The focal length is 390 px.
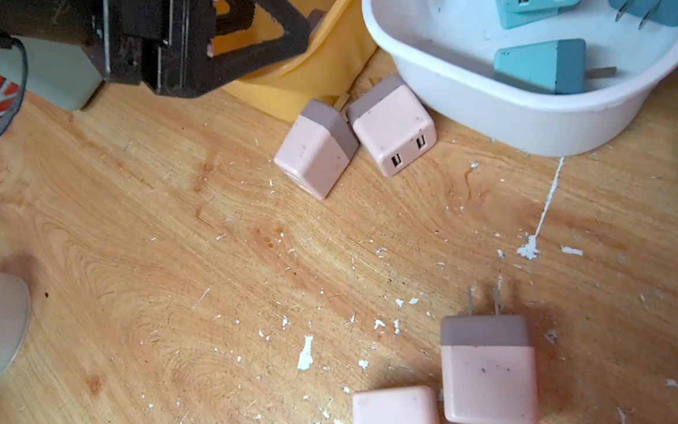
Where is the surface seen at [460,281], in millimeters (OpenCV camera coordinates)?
(69, 37, 218)

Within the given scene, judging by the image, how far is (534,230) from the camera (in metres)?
0.214

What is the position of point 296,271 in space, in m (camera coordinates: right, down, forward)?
(-0.028, 0.038, 0.260)

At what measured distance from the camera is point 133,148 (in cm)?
37.4

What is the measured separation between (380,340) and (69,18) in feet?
0.664

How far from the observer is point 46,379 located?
30.8cm

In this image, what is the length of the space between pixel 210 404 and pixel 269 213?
126mm

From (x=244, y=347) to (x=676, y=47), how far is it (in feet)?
0.852

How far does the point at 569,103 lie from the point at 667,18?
0.376ft

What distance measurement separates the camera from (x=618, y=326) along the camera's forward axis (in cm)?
18.2

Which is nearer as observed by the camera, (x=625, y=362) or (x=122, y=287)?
(x=625, y=362)

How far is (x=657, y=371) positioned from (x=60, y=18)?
29.5 cm

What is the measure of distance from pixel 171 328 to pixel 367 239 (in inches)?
6.13

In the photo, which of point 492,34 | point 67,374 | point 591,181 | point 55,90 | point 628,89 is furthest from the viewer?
point 55,90

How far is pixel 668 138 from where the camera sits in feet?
0.676

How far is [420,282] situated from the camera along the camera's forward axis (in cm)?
22.6

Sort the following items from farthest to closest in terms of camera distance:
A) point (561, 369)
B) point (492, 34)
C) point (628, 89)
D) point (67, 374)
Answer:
point (67, 374) → point (492, 34) → point (561, 369) → point (628, 89)

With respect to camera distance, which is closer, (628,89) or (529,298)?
(628,89)

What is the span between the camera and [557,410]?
177 mm

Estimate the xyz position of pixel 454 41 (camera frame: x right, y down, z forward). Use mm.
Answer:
(79, -106, 278)

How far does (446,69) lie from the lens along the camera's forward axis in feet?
0.642

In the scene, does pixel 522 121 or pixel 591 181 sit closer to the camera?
pixel 522 121

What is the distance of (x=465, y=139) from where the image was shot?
251 mm
